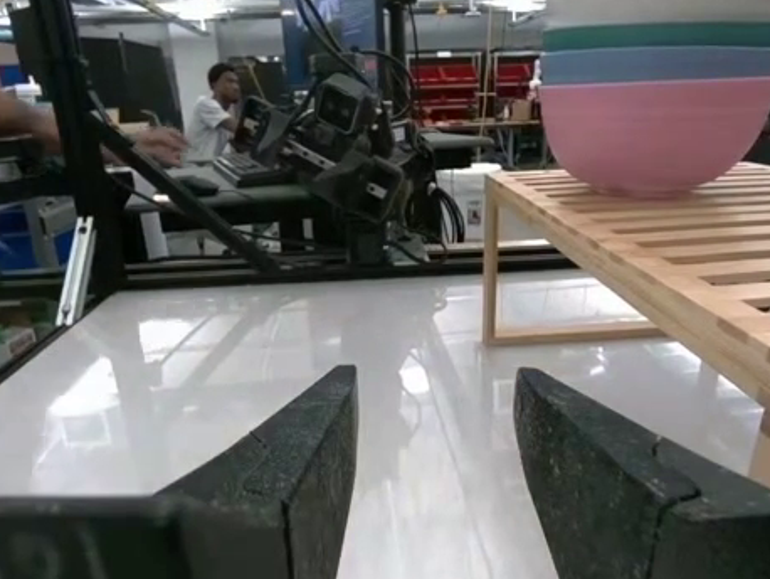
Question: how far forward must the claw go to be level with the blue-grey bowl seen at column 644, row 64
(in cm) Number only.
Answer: 24.5

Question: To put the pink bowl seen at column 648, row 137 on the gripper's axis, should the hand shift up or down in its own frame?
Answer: up

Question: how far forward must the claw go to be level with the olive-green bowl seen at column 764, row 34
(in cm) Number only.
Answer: 23.8

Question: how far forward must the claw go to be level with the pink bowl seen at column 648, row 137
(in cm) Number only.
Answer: 24.7

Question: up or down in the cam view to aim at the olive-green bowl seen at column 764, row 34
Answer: up

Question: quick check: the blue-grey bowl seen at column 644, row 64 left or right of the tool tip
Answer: right

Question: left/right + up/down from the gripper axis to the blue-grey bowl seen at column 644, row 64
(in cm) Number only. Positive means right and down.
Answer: (13.8, -7.2)

